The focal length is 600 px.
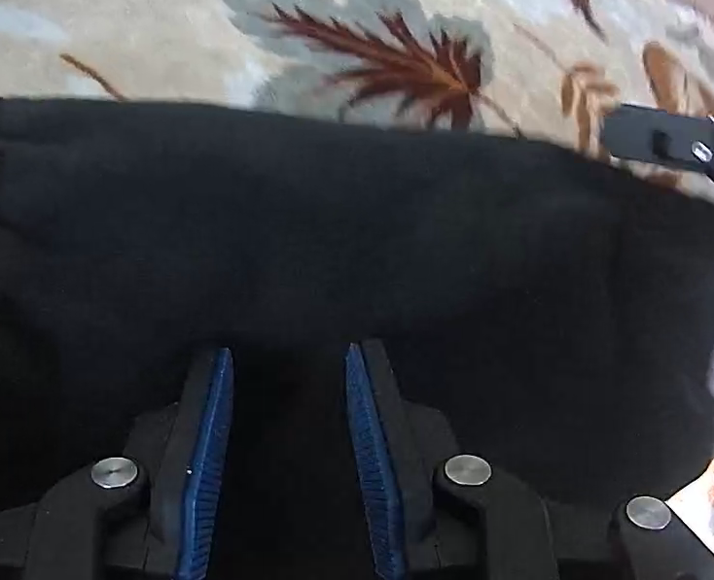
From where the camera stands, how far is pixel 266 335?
135 millimetres

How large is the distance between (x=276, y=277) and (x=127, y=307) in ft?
0.119

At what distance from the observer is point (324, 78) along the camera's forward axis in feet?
0.729

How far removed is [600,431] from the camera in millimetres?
173

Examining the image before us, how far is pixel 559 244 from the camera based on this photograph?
18.8cm

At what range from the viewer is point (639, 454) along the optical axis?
0.580 ft

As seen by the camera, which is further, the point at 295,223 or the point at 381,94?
the point at 381,94

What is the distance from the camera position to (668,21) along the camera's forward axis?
1.765ft

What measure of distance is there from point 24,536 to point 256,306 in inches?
3.06

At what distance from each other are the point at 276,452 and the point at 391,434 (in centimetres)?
4.3

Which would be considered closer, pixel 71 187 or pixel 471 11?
pixel 71 187

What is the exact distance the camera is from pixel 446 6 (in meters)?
0.301

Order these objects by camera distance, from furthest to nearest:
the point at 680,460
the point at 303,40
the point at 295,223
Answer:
the point at 303,40 > the point at 680,460 > the point at 295,223

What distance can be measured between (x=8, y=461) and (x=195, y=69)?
0.472 ft

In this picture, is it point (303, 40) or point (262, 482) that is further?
point (303, 40)

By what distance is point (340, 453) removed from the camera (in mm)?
134

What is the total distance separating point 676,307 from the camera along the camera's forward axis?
200 mm

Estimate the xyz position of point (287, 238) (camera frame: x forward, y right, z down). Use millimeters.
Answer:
(145, -17, -12)

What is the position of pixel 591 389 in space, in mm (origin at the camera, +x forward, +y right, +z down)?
(176, 72, 32)

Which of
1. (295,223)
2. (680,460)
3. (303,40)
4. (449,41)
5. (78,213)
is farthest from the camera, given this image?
(449,41)

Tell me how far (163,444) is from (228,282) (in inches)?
2.10

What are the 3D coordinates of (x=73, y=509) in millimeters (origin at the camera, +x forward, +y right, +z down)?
(69, -35, 30)
